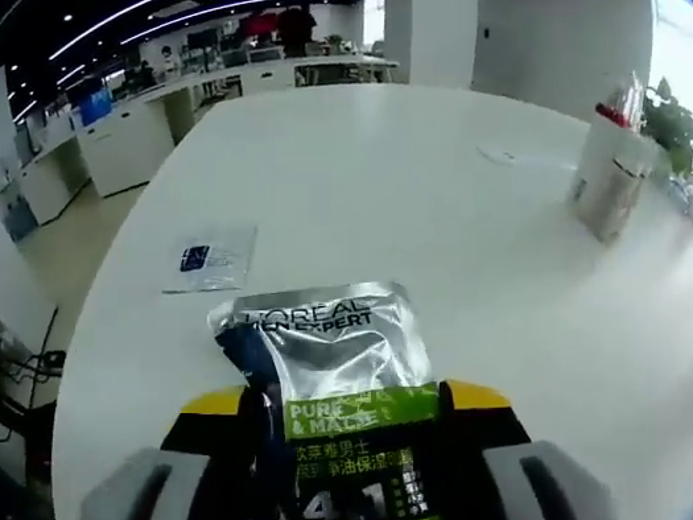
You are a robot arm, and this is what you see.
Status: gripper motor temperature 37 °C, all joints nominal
Can you tell how far pixel (331, 403) is from the camera? (Unit: centimetres)
around 10.7 centimetres
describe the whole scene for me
The camera looks out over a large white table in an open office, with a gripper at the bottom edge around a shiny printed pouch. A small flat packet lies further along the table, and a clear container stands near some greenery on the right. More white desks and strip lights are visible in the background.
How far from the camera would you say the small flat blue-and-white packet at (210, 261) is? (Unit: centimetres)
around 19.3 centimetres
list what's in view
A silver, green and dark packet in the gripper, a small clear-and-white packet with a blue mark, a clear container with red-topped items, a plant, and white desks.
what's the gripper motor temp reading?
37 °C
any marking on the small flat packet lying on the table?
Yes, it has a dark blue square-ish mark with a pale design on it.
In terms of distance to the camera, which is greater: pixel (362, 459) or pixel (232, 206)?
pixel (232, 206)
